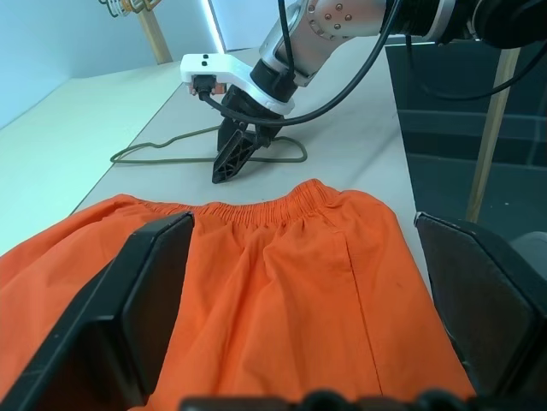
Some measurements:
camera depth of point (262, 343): 208 mm.
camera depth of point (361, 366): 194 mm.
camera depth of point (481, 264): 73 mm.
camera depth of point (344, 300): 225 mm.
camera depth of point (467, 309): 78 mm.
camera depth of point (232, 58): 343 mm.
